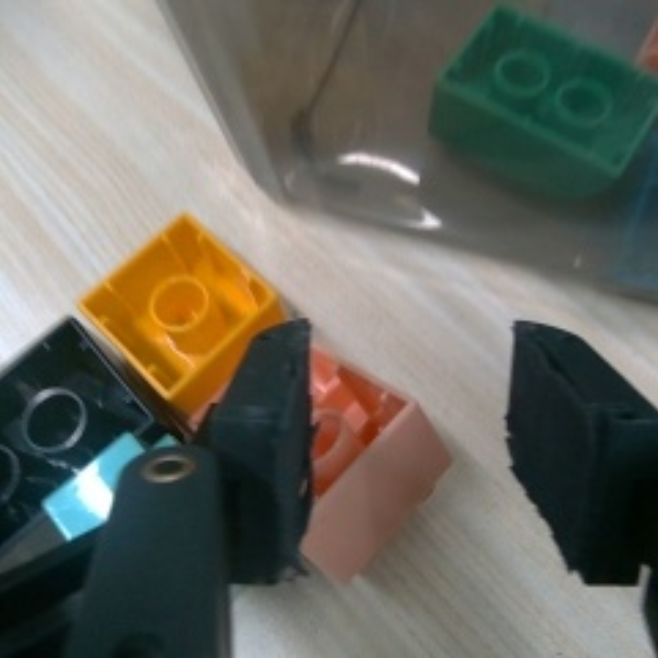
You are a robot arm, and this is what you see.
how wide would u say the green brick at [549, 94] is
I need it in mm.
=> 48 millimetres
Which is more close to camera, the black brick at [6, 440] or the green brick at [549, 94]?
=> The black brick
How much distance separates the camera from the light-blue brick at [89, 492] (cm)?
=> 10.4 centimetres
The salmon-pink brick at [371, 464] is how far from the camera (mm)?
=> 103 millimetres
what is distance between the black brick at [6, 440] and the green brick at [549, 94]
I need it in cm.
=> 14.2 centimetres
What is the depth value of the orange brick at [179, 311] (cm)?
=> 13.2 centimetres
